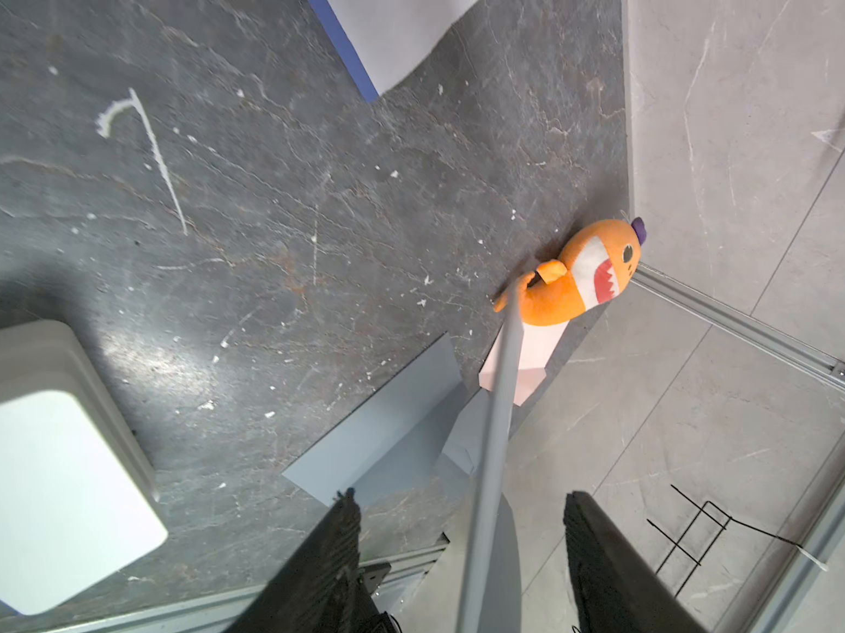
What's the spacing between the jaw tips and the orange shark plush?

~43.4 cm

